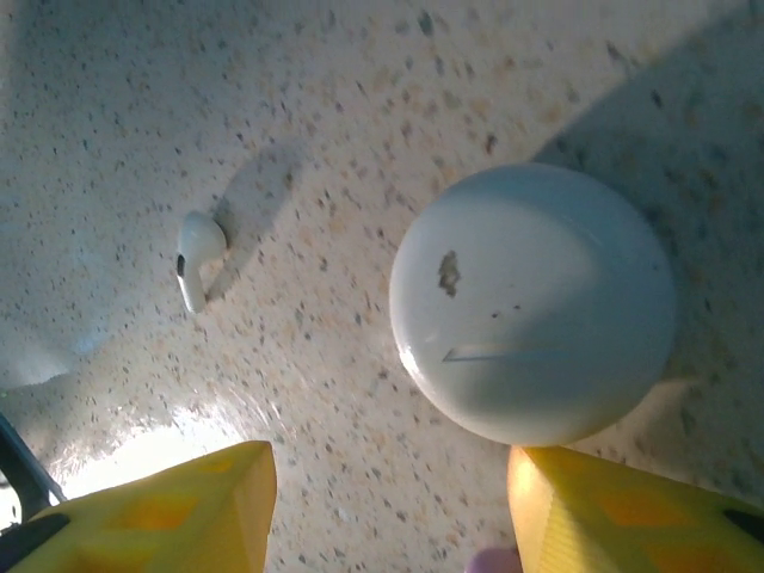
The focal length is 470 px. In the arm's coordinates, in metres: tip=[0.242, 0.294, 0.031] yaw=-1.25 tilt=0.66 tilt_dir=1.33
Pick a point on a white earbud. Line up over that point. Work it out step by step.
White earbud: at (197, 259)
Going straight down, the gripper lands at: (440, 427)
Offset right in the picture ≈ -0.075 m
Offset up in the picture ≈ 0.039 m
Picture right, in the arm's axes = (cos(yaw), sin(yaw)) = (cos(-1.25), sin(-1.25)) = (0.315, -0.949)
Picture up, in the arm's axes = (-sin(yaw), cos(yaw)) = (0.949, 0.315)
Move = offset right · picture right + offset up · picture up = -0.075 · (0.315, -0.949) + 0.039 · (0.949, 0.315) = (0.013, 0.083) m
New position = tip + move = (0.242, 0.294) + (0.013, 0.083) = (0.255, 0.377) m
Distance to move = √(0.013² + 0.083²) = 0.084 m
Lined up before the move (within 0.02 m)? 0.084 ≥ 0.02, so no
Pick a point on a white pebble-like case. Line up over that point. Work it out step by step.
White pebble-like case: at (534, 305)
Going straight down, the gripper lands at: (440, 427)
Offset right in the picture ≈ 0.028 m
Offset up in the picture ≈ 0.035 m
Picture right, in the arm's axes = (cos(yaw), sin(yaw)) = (cos(-1.25), sin(-1.25)) = (0.315, -0.949)
Picture up, in the arm's axes = (-sin(yaw), cos(yaw)) = (0.949, 0.315)
Move = offset right · picture right + offset up · picture up = 0.028 · (0.315, -0.949) + 0.035 · (0.949, 0.315) = (0.042, -0.016) m
New position = tip + move = (0.242, 0.294) + (0.042, -0.016) = (0.284, 0.278) m
Distance to move = √(0.042² + (-0.016)²) = 0.045 m
Lined up before the move (within 0.02 m)? 0.045 ≥ 0.02, so no
